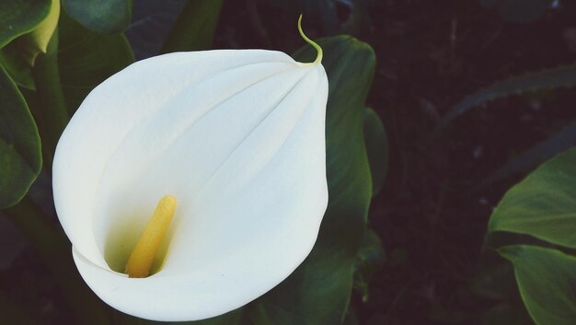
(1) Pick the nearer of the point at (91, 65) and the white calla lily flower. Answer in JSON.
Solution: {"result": "white calla lily flower"}
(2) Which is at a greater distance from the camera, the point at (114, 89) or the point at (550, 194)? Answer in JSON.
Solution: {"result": "point at (550, 194)"}
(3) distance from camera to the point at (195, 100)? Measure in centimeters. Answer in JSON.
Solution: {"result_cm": 46.2}
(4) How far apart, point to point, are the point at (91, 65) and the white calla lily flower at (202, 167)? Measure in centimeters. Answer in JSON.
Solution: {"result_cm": 12.3}
